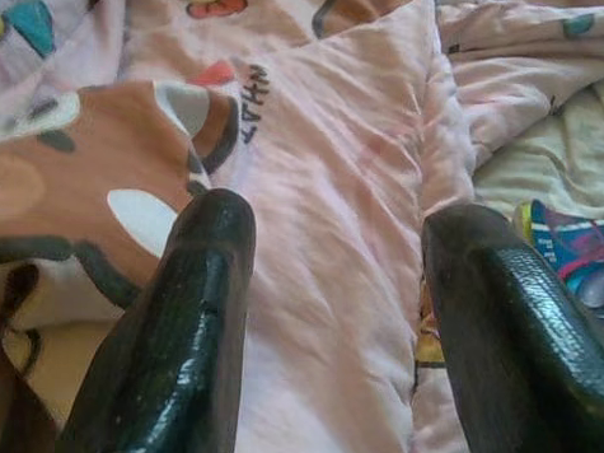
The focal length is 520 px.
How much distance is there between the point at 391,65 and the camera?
405 millimetres

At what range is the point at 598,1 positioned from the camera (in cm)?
56.5

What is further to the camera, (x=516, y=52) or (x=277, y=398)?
(x=516, y=52)

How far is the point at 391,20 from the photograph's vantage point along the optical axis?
43.4 centimetres

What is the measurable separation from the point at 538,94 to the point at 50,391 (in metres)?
0.437

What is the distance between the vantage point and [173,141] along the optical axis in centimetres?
26.5

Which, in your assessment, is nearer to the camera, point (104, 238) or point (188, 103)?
point (104, 238)

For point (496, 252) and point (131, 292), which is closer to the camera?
point (496, 252)

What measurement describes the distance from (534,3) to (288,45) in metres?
0.313

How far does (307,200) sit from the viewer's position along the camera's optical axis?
0.327m

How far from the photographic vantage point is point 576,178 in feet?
1.436

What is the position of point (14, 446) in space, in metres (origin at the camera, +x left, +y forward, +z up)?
(0.115, 0.210, -0.088)

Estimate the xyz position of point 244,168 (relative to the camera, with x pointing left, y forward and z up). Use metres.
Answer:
(0.038, 0.331, 0.038)

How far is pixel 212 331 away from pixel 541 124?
481 mm

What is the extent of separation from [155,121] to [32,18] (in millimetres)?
163

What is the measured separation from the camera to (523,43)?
18.80 inches

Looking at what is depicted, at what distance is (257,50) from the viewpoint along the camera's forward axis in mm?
444

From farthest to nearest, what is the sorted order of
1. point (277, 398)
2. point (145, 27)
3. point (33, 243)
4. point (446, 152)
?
1. point (145, 27)
2. point (446, 152)
3. point (277, 398)
4. point (33, 243)

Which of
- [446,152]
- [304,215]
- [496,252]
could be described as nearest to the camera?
[496,252]

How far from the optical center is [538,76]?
18.04 inches

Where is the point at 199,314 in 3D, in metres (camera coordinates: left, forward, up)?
(0.013, 0.064, -0.011)

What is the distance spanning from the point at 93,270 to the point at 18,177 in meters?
0.053

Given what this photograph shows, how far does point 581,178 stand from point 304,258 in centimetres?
28.0
